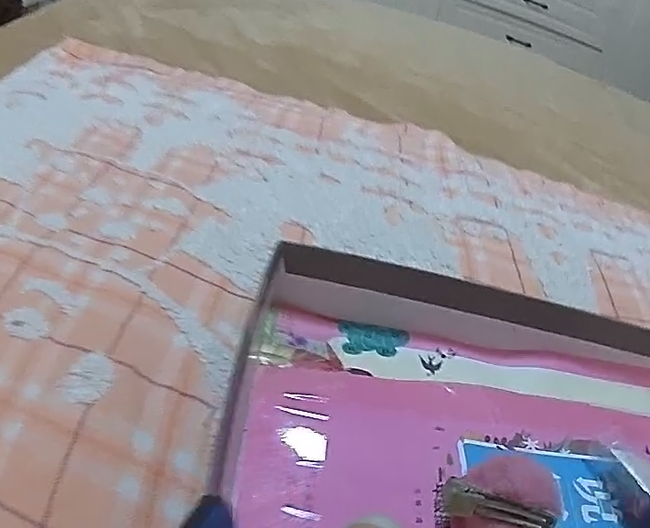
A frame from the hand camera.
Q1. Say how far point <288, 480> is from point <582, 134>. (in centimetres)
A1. ~79.9 cm

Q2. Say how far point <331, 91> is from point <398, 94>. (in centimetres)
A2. ~10.9 cm

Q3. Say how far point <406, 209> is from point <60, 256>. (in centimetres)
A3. ~24.1 cm

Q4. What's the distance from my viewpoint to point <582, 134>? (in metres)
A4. About 0.819 m from the camera.

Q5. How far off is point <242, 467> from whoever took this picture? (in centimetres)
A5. Around 20.6 cm.

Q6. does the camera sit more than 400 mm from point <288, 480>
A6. no

